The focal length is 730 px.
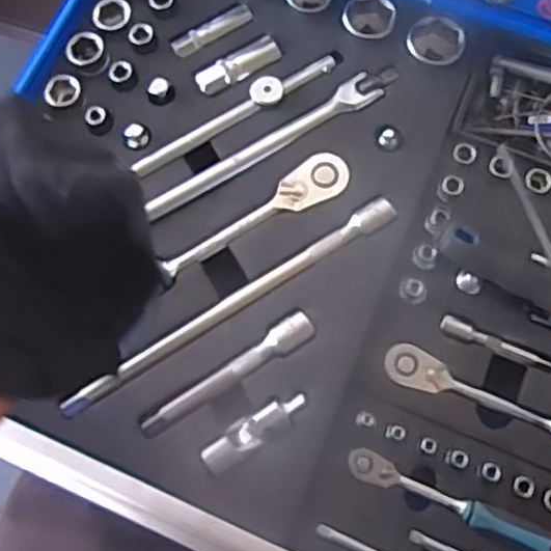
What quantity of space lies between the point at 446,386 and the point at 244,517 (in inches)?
5.78

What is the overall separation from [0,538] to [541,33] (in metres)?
0.499

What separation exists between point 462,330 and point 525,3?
22.3 centimetres

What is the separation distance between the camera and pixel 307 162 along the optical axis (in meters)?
0.505

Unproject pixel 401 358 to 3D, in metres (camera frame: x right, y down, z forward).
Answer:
(0.080, 0.051, 0.473)

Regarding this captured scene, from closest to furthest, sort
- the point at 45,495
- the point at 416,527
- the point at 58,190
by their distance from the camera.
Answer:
the point at 58,190
the point at 416,527
the point at 45,495

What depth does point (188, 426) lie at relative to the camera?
18.60 inches

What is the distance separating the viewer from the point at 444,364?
47.4 centimetres

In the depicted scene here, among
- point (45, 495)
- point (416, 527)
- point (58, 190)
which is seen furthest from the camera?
point (45, 495)

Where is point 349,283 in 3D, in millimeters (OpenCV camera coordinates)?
(49, 4, 487)

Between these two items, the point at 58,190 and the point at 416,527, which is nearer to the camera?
the point at 58,190

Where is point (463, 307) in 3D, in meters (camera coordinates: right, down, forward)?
(0.122, 0.020, 0.480)

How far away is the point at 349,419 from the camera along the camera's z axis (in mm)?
466

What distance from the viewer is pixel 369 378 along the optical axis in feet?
1.545

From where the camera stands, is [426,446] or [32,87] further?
[32,87]

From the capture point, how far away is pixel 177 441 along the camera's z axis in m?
0.470

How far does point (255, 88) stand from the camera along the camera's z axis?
1.687ft

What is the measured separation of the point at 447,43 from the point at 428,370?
23.3cm

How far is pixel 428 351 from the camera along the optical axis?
0.476 meters

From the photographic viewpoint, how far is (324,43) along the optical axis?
52.6 cm

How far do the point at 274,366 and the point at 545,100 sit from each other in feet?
0.887

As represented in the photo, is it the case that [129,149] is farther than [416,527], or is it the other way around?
[129,149]

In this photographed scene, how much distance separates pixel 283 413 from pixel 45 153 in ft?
0.735
